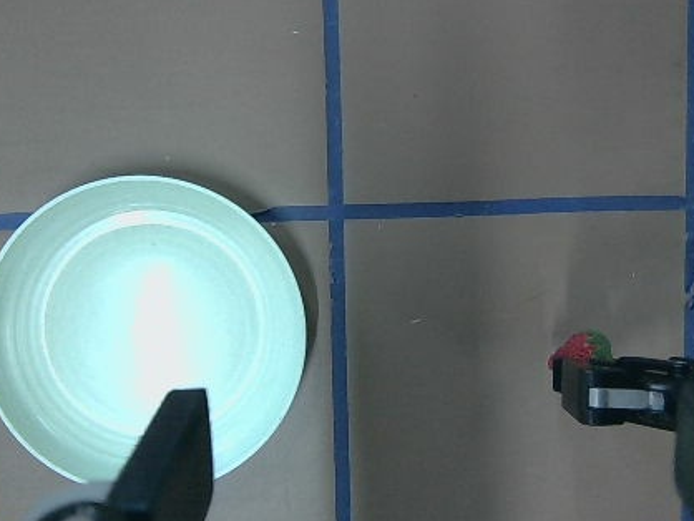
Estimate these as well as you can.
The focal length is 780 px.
How far apart are the fingertips and the plate at pixel (138,286) (inches)? Tell me briefly.
=> About 14.7 in.
